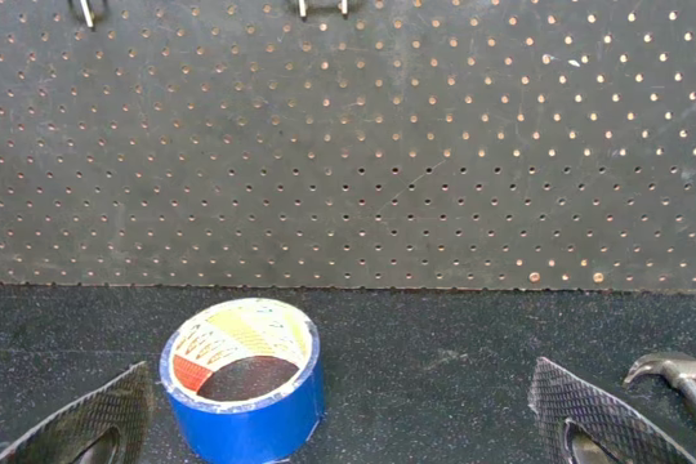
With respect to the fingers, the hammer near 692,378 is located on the right.
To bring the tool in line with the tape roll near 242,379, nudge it left.
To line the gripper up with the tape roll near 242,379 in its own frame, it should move 7.0 centimeters left and 14.9 centimeters down.
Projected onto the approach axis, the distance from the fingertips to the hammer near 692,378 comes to 11.7 centimeters.
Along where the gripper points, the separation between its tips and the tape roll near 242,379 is 13.3 centimeters.
